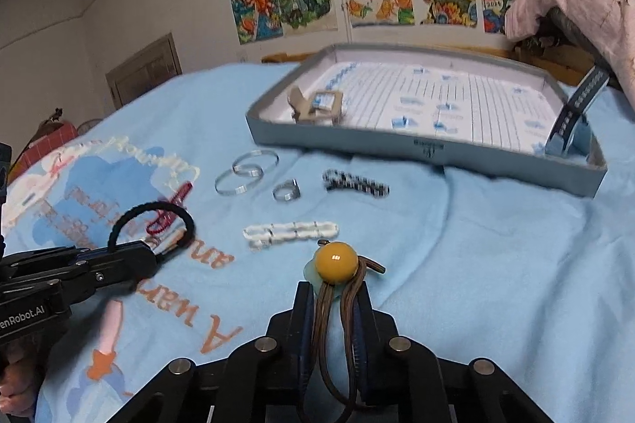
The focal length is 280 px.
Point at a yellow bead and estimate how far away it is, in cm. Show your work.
Pixel: (336, 260)
Edge pixels: (314, 263), (358, 263)
Span in pixels = 358 − 314 = 44 px
Actual span ≈ 1.8 cm
Distance = focal length × actual span ÷ span in pixels = 280 × 1.8 ÷ 44 = 11.5 cm
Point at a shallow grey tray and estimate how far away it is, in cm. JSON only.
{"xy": [549, 172], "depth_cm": 16.4}
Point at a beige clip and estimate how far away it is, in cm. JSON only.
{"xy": [306, 110], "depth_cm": 25.1}
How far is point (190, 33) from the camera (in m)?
1.16
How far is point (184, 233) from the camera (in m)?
0.18
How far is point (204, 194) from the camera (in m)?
0.23
